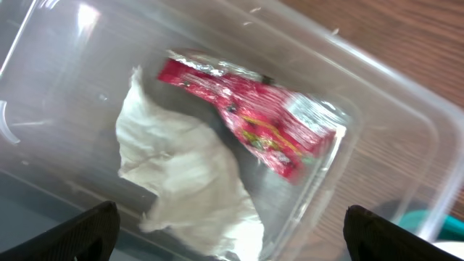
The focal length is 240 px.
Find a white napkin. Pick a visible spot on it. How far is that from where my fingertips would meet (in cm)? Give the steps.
Where the fingertips would meet: pixel (230, 214), depth ≈ 9.5 cm
White napkin: pixel (177, 160), depth ≈ 17.7 cm
Forward = object depth − fingertip depth = 17.7 − 9.5 = 8.2 cm
Right of the fingertips ≈ -4.0 cm
Down from the fingertips ≈ -1.2 cm
Straight-line distance = √(forward² + right² + down²) = √(8.2² + (-4.0)² + (-1.2)²) = 9.2 cm
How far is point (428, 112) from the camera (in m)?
0.215
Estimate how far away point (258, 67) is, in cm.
21.1
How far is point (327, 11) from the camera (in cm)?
20.9
